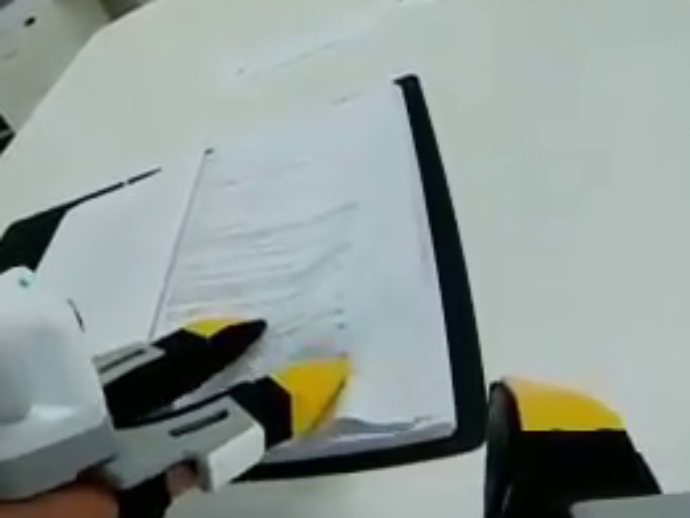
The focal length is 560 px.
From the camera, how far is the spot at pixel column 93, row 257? 44.9 cm
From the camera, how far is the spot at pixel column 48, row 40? 228.9 cm
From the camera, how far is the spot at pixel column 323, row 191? 38.8 cm
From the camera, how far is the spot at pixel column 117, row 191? 51.7 cm
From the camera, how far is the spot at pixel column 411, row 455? 24.8 cm
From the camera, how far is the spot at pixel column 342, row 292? 31.8 cm
